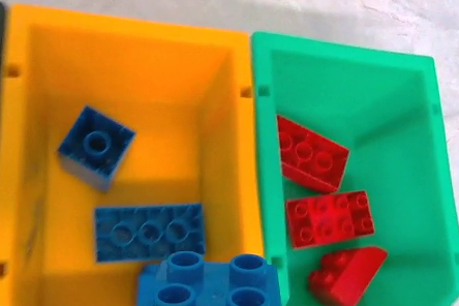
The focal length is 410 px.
Is the measured width of the blue lego located at x=93, y=149 below 7 cm?
[A] Yes [B] No
=> A
Which horizontal direction should the blue lego located at x=93, y=149 be moved so that it is in the centre of the image, not off to one side?
[A] left [B] right
=> B
